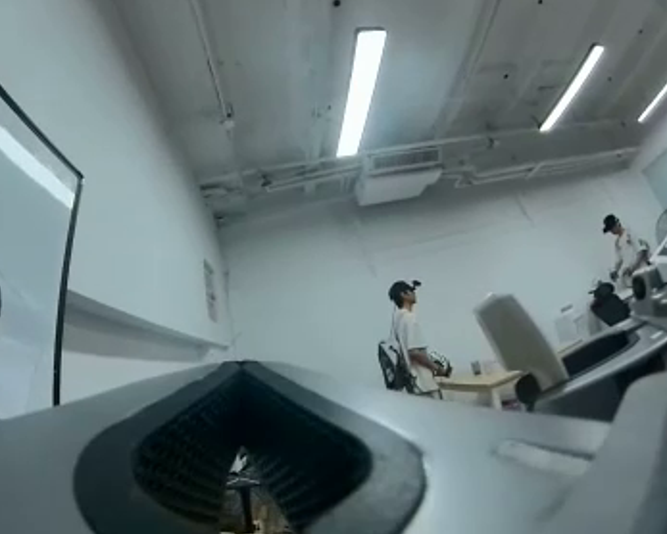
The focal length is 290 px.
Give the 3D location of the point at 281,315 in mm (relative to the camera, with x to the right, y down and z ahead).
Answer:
(-530, 525, 3042)

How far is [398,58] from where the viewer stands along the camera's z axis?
2.238 m

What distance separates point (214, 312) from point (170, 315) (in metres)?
1.057

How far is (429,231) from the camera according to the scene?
11.894 ft

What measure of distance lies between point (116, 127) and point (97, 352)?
1024 mm

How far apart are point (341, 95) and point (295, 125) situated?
51.6 centimetres

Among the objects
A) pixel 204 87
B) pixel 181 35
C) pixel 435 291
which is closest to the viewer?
pixel 181 35

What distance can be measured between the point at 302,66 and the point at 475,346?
3.316 m

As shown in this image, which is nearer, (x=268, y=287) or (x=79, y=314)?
(x=79, y=314)

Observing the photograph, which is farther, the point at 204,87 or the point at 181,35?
the point at 204,87

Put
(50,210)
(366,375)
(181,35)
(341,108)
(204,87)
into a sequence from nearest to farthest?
1. (50,210)
2. (181,35)
3. (204,87)
4. (341,108)
5. (366,375)

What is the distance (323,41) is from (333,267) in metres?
2.239

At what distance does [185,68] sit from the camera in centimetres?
154.1

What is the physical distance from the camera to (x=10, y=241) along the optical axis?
11.63 inches

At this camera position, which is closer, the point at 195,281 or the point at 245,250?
the point at 195,281

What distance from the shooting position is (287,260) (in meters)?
3.239

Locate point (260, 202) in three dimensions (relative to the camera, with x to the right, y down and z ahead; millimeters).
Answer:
(-867, -782, 3389)

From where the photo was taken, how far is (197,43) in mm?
1424

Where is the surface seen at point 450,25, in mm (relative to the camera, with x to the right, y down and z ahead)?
(1153, -2002, 2062)

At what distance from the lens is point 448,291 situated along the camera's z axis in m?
3.428

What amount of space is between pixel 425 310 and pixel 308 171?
78.29 inches

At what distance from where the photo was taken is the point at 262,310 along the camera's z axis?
119.09 inches

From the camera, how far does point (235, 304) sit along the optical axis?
2.995 meters
